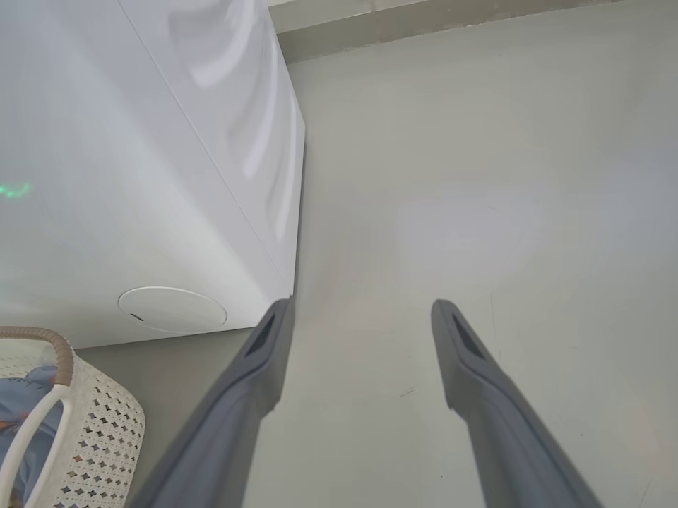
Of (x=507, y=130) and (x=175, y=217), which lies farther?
(x=507, y=130)

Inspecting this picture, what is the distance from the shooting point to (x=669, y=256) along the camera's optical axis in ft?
1.136

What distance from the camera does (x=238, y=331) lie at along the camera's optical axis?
0.419 metres

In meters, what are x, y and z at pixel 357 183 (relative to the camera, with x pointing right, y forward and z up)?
(0.029, 0.531, 0.108)

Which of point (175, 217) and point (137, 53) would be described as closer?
point (137, 53)

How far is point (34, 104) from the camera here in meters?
0.179

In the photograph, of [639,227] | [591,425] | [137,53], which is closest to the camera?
[137,53]

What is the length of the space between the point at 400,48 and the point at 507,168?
44.5cm

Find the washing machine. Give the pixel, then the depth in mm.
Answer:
(111, 176), 218 mm

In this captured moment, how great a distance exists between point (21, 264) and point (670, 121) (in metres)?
0.783

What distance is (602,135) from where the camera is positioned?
0.471 m

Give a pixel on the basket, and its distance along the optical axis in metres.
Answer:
(104, 430), 0.317 metres

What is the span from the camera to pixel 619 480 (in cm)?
25.4

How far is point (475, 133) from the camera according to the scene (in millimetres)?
533

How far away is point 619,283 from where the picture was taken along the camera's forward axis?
0.344m

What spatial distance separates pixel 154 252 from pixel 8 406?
8.67 inches

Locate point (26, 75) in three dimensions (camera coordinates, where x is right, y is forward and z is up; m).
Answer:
(-0.155, 0.168, 0.088)

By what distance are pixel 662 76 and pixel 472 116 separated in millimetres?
311

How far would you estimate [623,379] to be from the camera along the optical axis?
29.3cm
